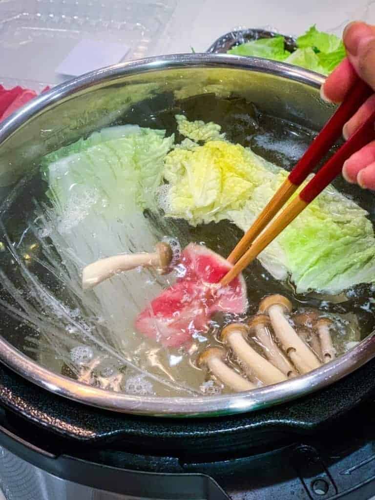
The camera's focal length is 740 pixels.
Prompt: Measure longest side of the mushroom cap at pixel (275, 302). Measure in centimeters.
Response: 1.9 cm

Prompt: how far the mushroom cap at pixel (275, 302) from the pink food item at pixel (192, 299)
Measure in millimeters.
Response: 50 mm

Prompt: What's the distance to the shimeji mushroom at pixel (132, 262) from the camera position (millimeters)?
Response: 471 mm

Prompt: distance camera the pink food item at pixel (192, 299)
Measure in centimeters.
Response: 44.9 cm

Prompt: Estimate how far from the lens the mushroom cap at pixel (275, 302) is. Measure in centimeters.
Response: 44.0 cm

